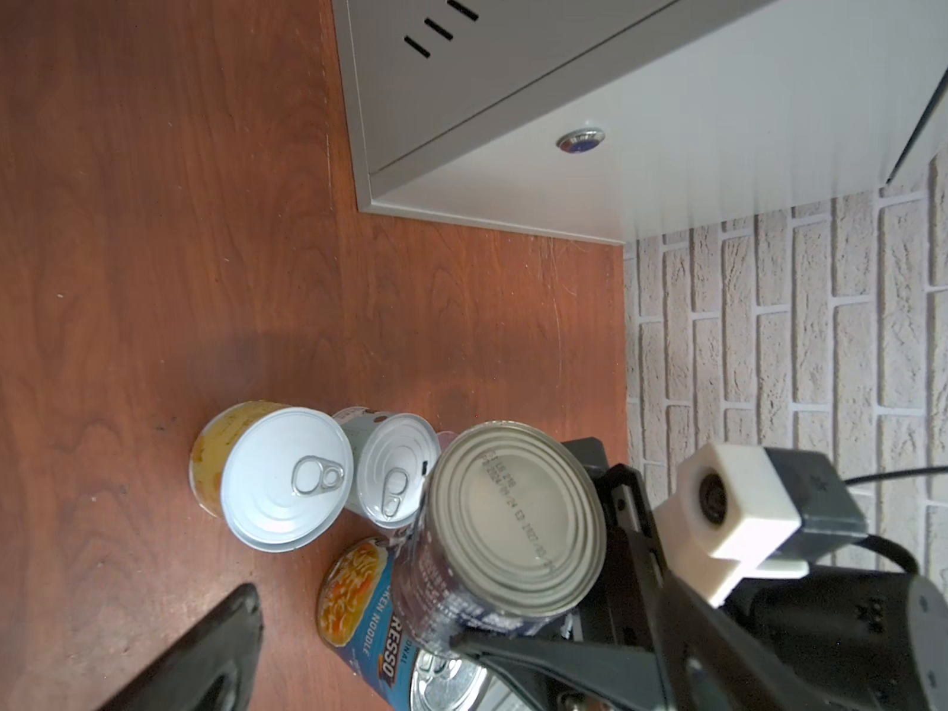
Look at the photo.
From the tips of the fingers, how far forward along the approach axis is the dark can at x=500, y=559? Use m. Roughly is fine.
0.04
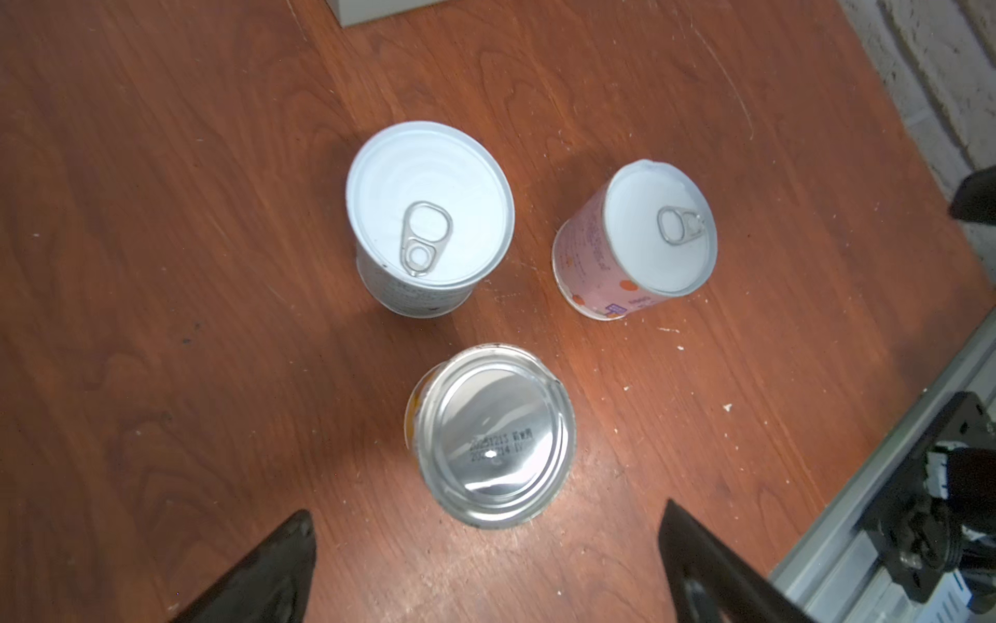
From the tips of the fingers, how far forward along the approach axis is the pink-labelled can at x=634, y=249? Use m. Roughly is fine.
0.12
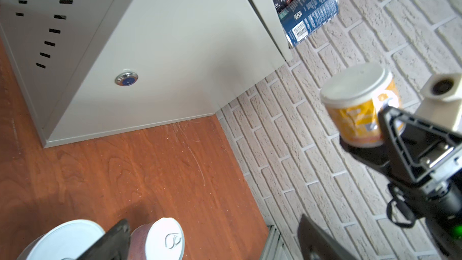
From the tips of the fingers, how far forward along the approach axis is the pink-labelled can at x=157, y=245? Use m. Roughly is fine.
0.10
